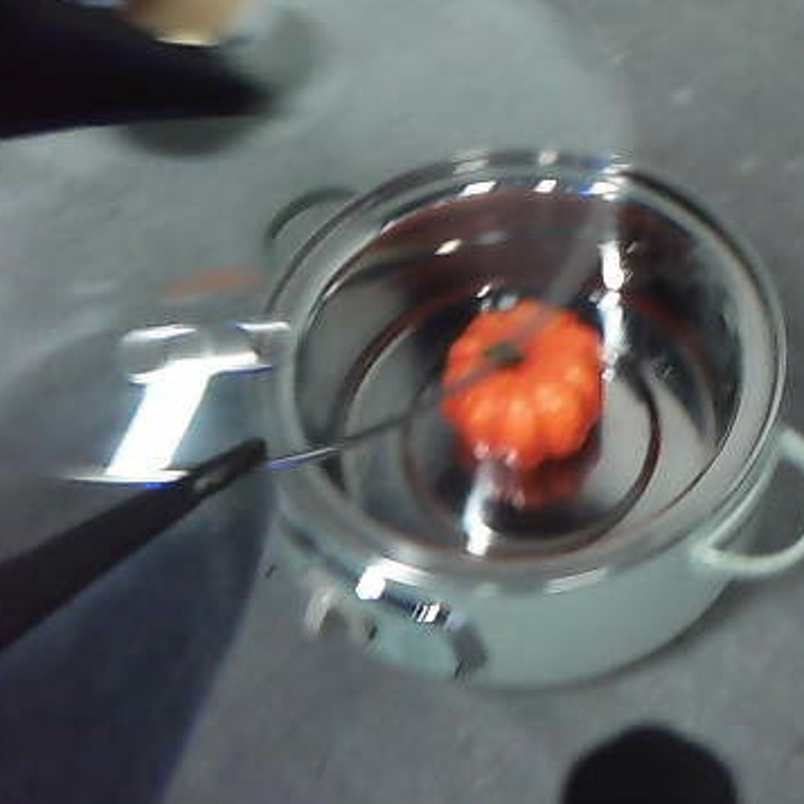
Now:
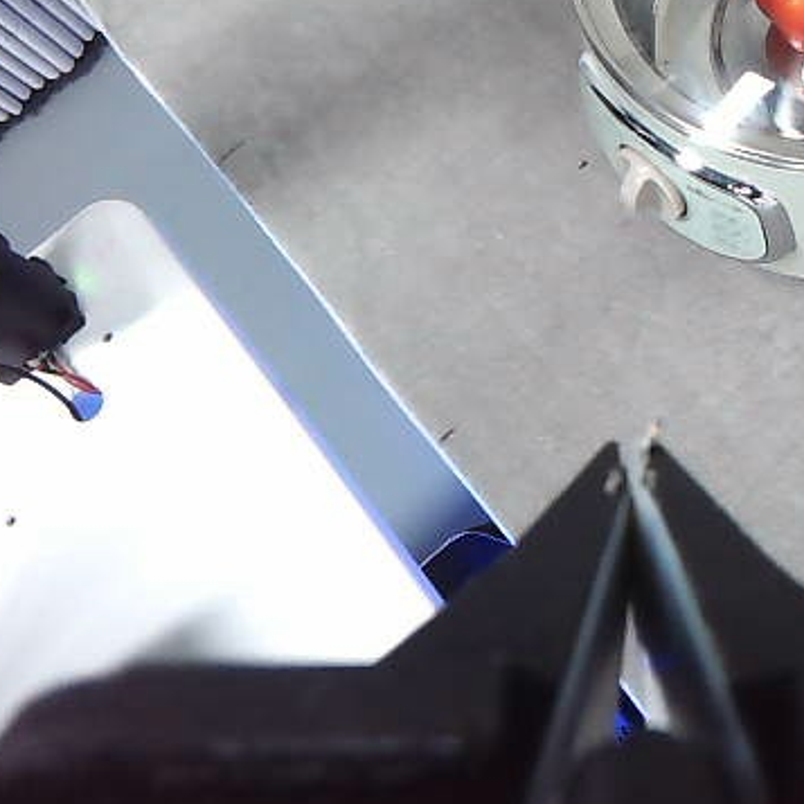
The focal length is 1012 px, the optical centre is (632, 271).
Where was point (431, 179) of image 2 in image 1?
hidden
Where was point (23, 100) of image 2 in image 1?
out of view
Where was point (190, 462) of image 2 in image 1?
out of view
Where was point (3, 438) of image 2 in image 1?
out of view
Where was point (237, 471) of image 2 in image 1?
out of view
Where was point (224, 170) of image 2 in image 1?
out of view
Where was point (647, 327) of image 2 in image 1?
[338, 756]
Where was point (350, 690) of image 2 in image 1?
on the gripper
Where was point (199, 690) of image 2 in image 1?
on the gripper
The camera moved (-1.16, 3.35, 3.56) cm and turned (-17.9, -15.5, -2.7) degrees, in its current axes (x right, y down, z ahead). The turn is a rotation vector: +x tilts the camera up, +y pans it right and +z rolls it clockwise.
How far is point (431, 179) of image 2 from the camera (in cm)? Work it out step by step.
Match in image 1: hidden, so can't triangulate
Depth by eye ≈ 55.9 cm
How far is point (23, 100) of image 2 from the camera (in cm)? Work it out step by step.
Match in image 1: out of view, so can't triangulate
Depth by eye ≈ 164.0 cm
